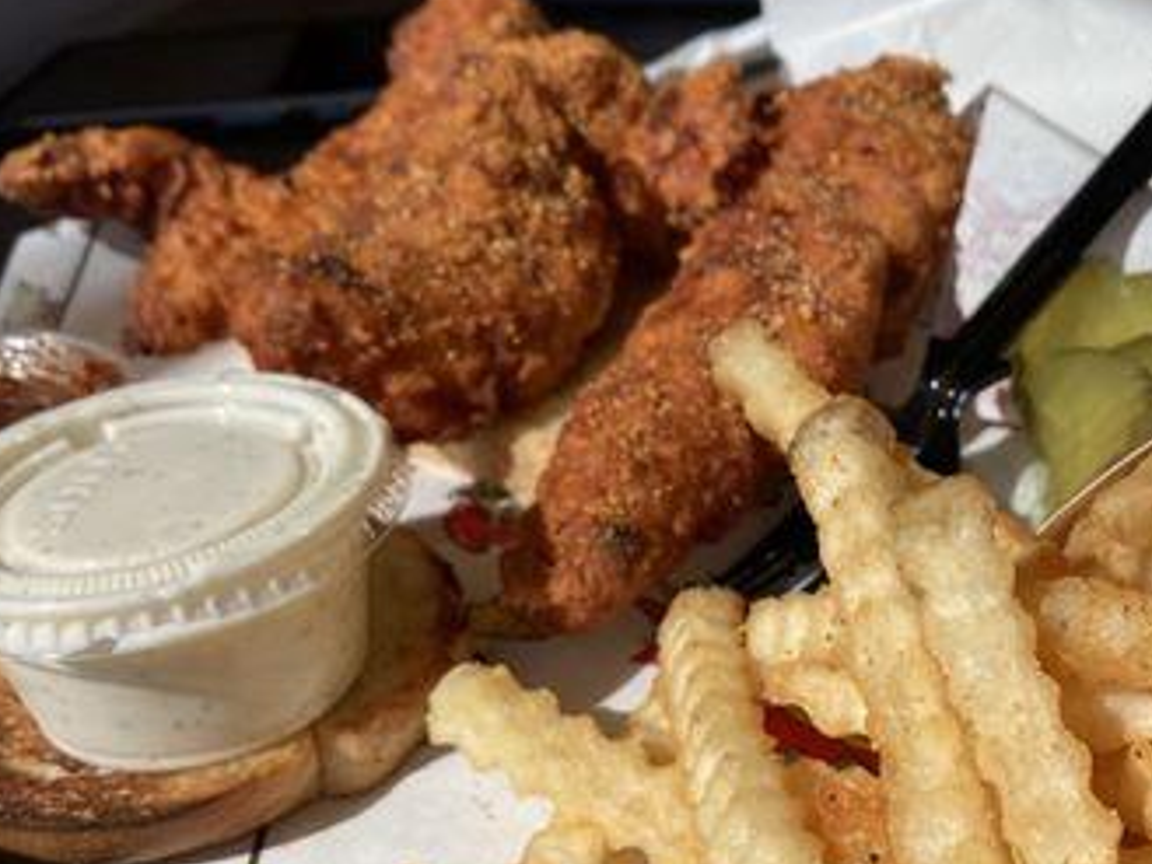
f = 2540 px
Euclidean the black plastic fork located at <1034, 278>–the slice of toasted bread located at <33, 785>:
17.3 centimetres
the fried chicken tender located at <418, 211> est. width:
7.1 centimetres
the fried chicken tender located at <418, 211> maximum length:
12.6 centimetres
